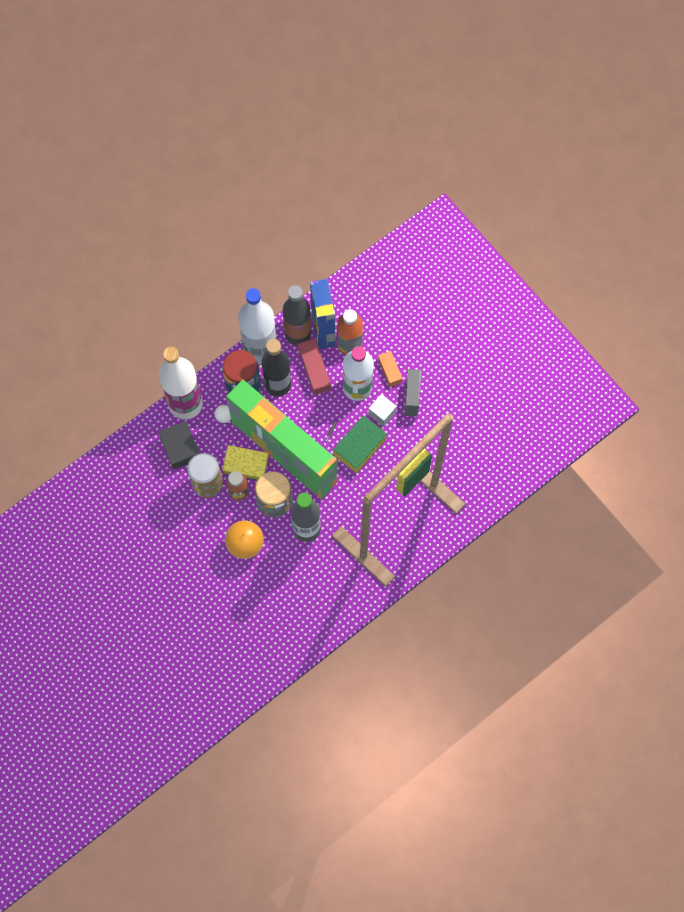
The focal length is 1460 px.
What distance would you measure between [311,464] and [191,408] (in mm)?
331

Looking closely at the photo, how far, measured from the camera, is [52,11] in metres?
4.30

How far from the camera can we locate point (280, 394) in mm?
3240

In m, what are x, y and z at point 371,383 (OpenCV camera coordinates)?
(0.065, -0.159, 3.201)

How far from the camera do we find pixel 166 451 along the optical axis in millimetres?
3164

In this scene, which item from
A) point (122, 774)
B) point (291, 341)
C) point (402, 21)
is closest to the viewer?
point (122, 774)

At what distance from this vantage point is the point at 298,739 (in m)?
3.67

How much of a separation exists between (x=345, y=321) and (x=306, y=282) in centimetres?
92.9

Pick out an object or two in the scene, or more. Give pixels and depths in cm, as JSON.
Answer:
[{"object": "jar", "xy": [273, 494], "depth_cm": 307.8}, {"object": "bottle", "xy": [305, 518], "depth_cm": 299.7}]

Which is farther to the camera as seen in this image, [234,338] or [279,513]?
[234,338]

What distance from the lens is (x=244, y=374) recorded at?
3106 mm

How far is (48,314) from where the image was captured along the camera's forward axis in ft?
13.16

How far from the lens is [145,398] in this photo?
3.94 m

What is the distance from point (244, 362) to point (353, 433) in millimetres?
284

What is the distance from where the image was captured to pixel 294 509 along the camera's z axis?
9.861 feet

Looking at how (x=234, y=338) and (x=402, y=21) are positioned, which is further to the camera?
(x=402, y=21)

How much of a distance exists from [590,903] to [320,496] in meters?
1.26

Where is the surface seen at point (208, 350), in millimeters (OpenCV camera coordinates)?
(-363, -288, 3981)
